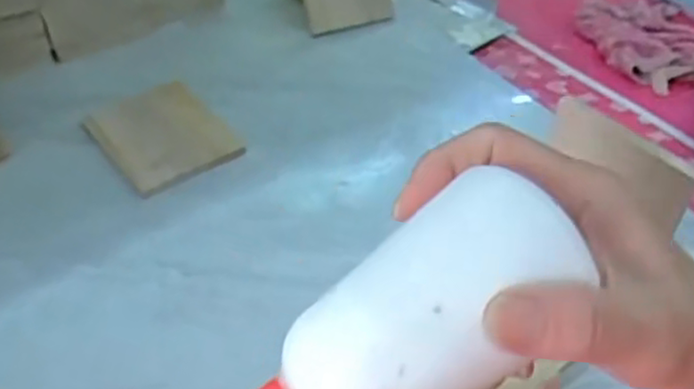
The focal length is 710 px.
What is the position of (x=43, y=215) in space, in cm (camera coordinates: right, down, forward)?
(-21.4, 1.5, 50.1)

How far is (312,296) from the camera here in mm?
452

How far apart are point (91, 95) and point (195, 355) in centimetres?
28.1

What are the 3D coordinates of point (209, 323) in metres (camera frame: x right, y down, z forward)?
(-0.083, 0.078, 0.430)

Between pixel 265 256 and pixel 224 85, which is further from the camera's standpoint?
pixel 224 85

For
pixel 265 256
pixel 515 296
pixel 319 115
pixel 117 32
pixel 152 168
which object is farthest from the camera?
pixel 117 32

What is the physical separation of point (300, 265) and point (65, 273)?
5.99 inches

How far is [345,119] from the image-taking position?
0.586 metres

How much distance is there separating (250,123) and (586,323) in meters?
0.408

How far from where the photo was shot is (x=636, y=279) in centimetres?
23.4

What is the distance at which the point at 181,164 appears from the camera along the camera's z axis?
531 mm

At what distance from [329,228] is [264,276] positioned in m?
0.064

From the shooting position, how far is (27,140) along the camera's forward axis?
562 millimetres

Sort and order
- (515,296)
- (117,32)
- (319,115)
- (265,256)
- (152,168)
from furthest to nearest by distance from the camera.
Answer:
(117,32)
(319,115)
(152,168)
(265,256)
(515,296)

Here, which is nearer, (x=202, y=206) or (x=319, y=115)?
(x=202, y=206)

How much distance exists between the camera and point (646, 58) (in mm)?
661

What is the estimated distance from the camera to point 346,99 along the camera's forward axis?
0.599m

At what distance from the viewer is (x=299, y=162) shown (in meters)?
0.550

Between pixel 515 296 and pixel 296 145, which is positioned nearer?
pixel 515 296

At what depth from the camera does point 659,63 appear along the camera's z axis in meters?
0.657

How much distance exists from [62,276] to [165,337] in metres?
0.089

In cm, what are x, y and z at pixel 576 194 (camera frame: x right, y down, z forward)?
(8.0, 0.0, 24.8)

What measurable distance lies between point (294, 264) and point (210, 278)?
55 mm
